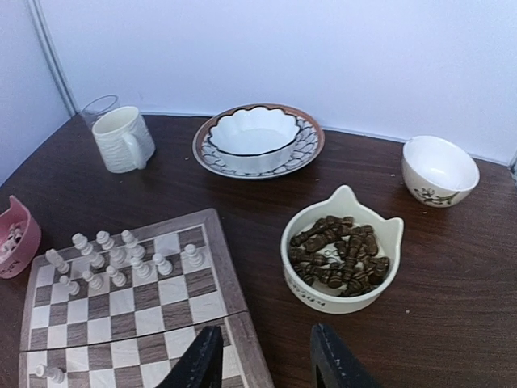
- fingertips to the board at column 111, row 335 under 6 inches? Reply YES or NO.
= NO
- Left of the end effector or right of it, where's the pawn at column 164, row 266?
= left
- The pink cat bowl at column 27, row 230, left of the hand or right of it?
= left
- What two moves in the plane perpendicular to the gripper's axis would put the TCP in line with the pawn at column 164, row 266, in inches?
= left: 4 / down: 4
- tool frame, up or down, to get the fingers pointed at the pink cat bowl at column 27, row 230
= down
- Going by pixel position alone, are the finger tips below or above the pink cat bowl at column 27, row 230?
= below
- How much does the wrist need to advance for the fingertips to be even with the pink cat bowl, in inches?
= 8
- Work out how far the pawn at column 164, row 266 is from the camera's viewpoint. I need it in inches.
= 11
